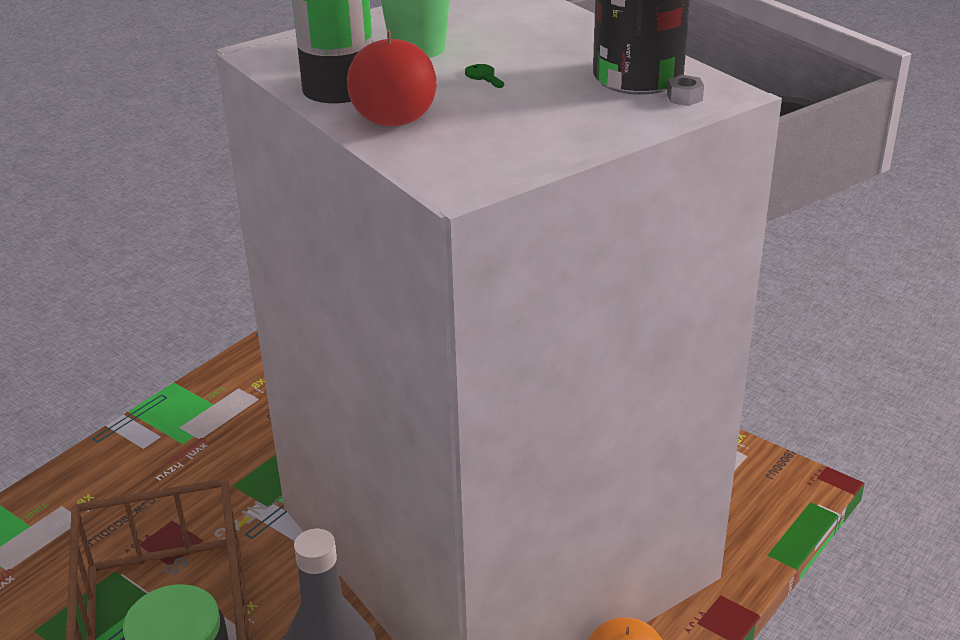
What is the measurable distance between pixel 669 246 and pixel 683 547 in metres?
0.366

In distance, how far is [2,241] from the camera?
355.0cm

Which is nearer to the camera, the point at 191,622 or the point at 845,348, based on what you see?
the point at 191,622

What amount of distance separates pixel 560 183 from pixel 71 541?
65.0cm

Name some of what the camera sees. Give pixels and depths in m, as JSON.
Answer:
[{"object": "key", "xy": [483, 74], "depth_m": 1.022}]

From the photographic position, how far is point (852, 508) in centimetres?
139.9

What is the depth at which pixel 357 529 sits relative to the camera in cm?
120.4

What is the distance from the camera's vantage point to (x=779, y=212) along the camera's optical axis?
1.085 meters

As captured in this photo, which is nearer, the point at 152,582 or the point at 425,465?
the point at 425,465

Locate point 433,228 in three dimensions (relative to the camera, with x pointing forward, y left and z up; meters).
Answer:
(0.853, 0.032, 0.063)

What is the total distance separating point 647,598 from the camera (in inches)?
48.03

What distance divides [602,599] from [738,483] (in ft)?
0.992

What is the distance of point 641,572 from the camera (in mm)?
1191

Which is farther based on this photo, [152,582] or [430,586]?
[152,582]

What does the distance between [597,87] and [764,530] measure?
576mm

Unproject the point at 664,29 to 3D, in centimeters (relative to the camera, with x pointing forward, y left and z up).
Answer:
(95.9, -14.2, 22.4)

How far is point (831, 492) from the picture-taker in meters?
1.390

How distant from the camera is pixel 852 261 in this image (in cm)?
336.9
